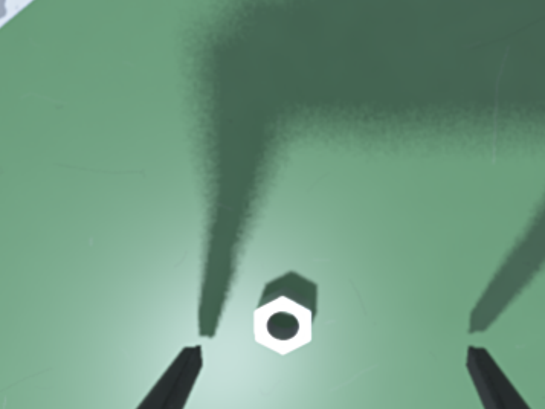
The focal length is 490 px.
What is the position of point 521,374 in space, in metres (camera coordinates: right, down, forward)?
(0.066, 0.045, 0.120)

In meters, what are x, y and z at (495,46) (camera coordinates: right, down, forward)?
(0.049, -0.035, 0.102)

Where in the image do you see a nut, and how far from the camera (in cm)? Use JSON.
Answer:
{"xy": [283, 334], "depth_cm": 12.0}

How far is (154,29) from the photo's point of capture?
0.110m

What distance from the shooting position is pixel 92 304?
0.127 meters

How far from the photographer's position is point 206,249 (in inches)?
4.75

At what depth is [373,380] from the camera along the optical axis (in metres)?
0.125

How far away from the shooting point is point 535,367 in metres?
0.119

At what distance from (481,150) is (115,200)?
86mm

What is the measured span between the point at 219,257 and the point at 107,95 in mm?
43

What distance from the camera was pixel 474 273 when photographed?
0.115 metres

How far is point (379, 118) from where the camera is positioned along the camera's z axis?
10.9cm

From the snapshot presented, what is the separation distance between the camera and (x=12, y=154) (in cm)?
12.0
